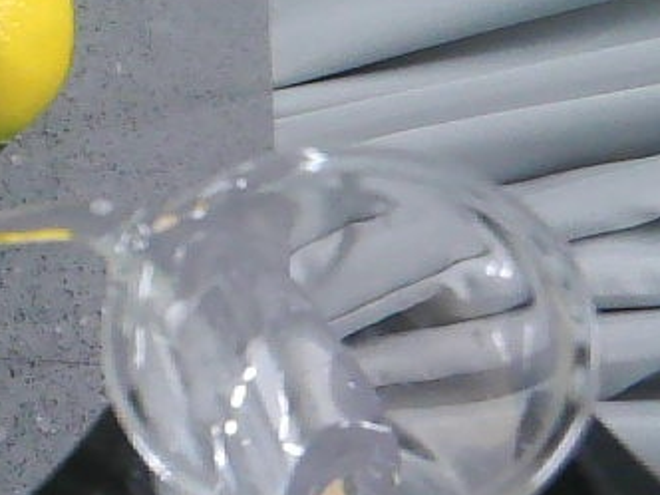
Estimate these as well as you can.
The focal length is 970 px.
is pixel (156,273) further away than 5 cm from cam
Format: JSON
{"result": true}
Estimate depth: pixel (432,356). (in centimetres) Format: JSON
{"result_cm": 13.1}
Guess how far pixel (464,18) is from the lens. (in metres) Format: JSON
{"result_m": 0.653}
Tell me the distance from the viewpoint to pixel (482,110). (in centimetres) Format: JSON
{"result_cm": 62.8}
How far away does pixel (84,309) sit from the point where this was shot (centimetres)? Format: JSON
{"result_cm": 45.0}
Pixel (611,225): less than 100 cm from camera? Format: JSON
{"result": true}
